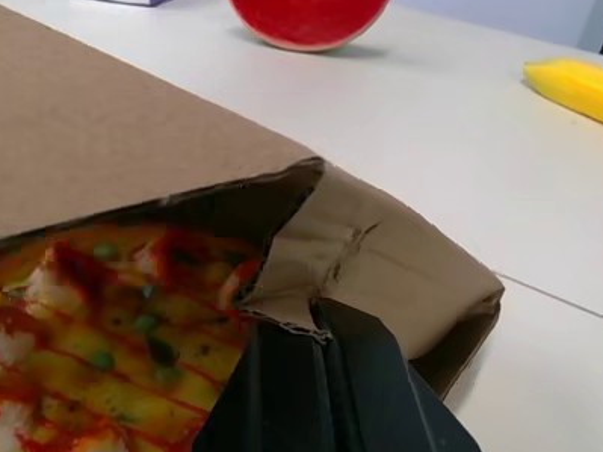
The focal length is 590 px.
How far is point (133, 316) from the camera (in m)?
0.22
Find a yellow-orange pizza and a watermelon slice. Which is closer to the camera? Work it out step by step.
Yellow-orange pizza: at (46, 398), depth: about 19.0 cm
Watermelon slice: at (304, 11), depth: about 47.3 cm
Comparison: 19.0 < 47.3
Closer to the camera: yellow-orange pizza
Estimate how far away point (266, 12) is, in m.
0.48
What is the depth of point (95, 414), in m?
0.19
